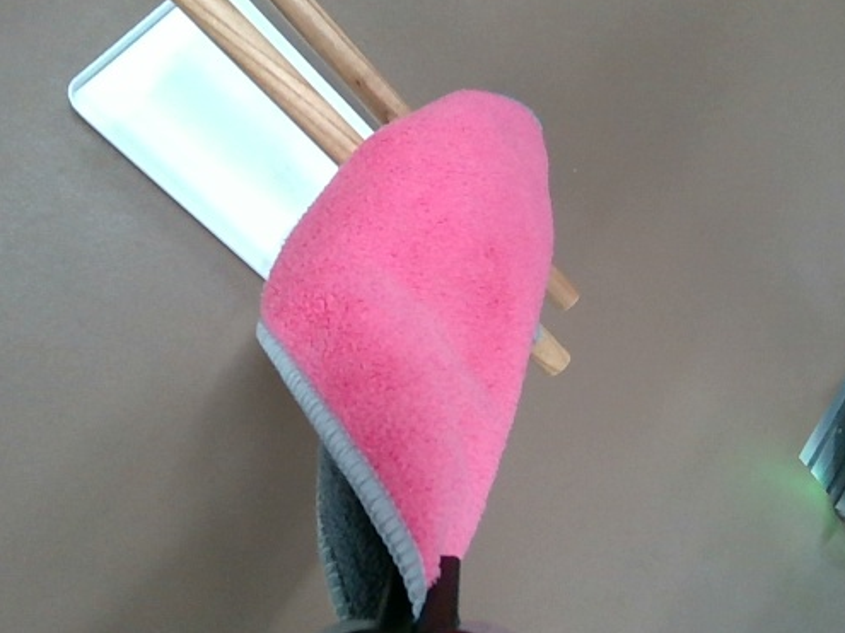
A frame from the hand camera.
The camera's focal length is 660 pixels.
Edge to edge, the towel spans 7.0 cm.
